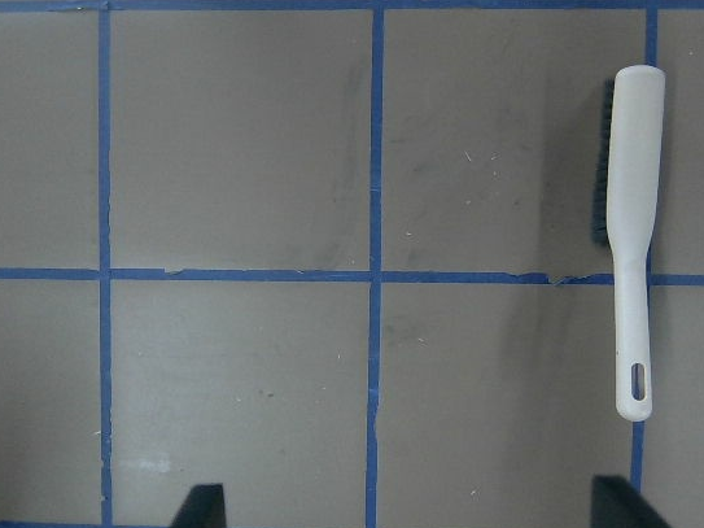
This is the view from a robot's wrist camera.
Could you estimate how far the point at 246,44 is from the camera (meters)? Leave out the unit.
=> 0.533
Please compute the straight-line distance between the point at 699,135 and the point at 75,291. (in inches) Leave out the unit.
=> 22.4
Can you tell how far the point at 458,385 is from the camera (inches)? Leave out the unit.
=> 21.2
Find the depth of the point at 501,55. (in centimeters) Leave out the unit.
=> 52.4
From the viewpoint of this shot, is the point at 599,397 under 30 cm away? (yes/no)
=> No
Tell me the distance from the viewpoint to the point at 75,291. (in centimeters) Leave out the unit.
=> 54.9
